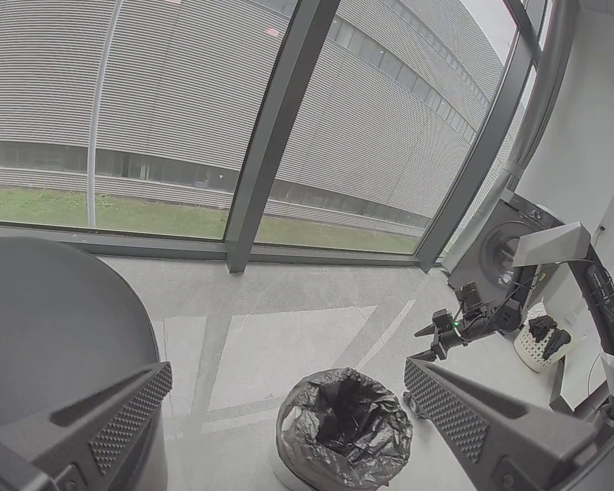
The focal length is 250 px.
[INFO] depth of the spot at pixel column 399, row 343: 980 millimeters
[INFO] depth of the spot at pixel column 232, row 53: 642 millimeters
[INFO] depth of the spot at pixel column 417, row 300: 1356 millimeters
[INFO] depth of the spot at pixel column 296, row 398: 382 millimeters
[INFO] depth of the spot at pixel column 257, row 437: 489 millimeters
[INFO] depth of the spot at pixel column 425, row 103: 1085 millimeters
